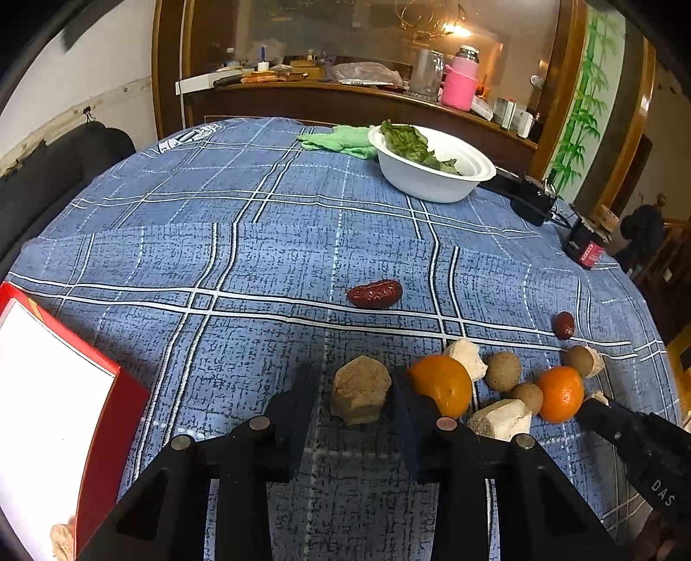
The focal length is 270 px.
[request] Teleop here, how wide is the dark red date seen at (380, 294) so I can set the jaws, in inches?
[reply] Best guess: 0.6 in.
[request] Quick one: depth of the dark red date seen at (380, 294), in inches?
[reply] Approximately 6.0 in.
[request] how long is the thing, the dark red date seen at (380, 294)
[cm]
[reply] Best guess, 3.1 cm.
